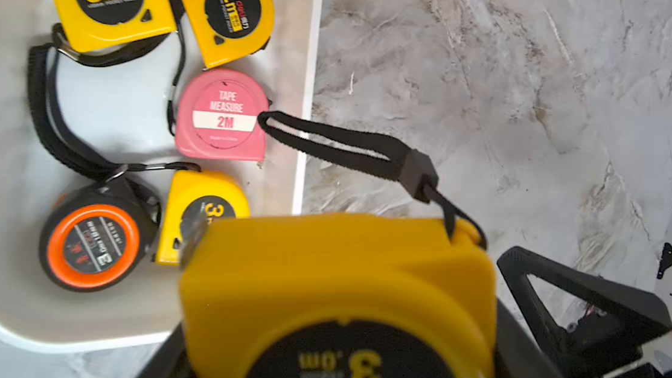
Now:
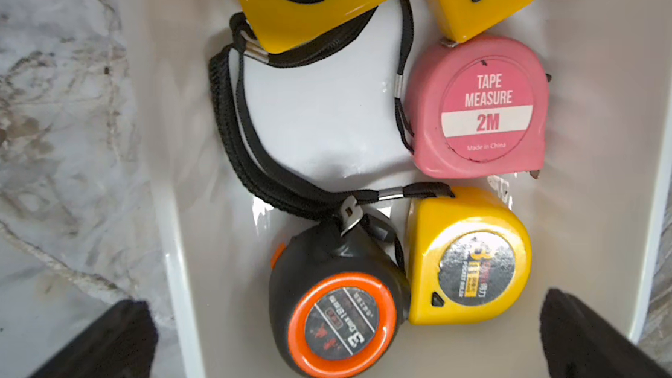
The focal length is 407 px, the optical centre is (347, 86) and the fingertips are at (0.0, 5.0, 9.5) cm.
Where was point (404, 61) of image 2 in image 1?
[178, 77]
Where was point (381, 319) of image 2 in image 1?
[128, 246]
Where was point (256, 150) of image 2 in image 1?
[57, 120]
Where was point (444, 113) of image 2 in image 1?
[195, 111]
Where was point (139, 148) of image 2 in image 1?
out of view
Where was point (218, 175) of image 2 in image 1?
[21, 130]
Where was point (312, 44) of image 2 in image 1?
[111, 54]
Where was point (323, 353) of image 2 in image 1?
[76, 266]
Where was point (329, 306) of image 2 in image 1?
[87, 229]
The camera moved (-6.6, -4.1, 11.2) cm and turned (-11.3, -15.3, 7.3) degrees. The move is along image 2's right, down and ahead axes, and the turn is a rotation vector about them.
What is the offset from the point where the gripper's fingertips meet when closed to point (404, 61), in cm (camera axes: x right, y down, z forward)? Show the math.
In image 1: (178, 77)
Lens distortion: small
Corrected for the turn = (178, 77) rotated by (11.3, 15.3, -7.3) degrees = (289, 13)
Shift in x = 289 - 404 = -115 px
Pixels from centre = 289 - 347 = -58 px
Depth = (focal length × move right - pixels from centre × move ahead) / shift = (407 × (-6.6) - (-58) × 11.2) / (-115) = (-2686.2 - (-649.6)) / (-115) = -2036.6 / (-115) = 17.7 cm
Right of the camera = (x - centre x) × depth / focal length = (404 - 347) × 17.7 / 407 = 2.5 cm
Down from the camera = (y - centre y) × depth / focal length = (61 - 86) × 17.7 / 407 = -1.1 cm
Offset = (right, down, depth) - fingertips = (2.5, -1.1, 17.7) - (0.0, 5.0, 9.5) = (2.5, -6.1, 8.2) cm
Between the fingers? no
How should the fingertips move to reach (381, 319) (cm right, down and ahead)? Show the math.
In image 1: (128, 246)
Lens distortion: small
Corrected for the turn = (128, 246) rotated by (11.3, 15.3, -7.3) degrees = (275, 165)
Shift in y = 165 - 319 = -154 px
Pixels from centre = 165 - 86 = 79 px
Depth = (focal length × move down - pixels from centre × move ahead) / shift = (407 × (-4.1) - 79 × 11.2) / (-154) = (-1668.7 - 884.8) / (-154) = -2553.5 / (-154) = 16.6 cm
Right of the camera ≈ 1.4 cm
Down from the camera ≈ 8.9 cm
Offset = (right, down, depth) - fingertips = (1.4, 8.9, 16.6) - (0.0, 5.0, 9.5) = (1.4, 3.9, 7.1) cm
Between the fingers? no
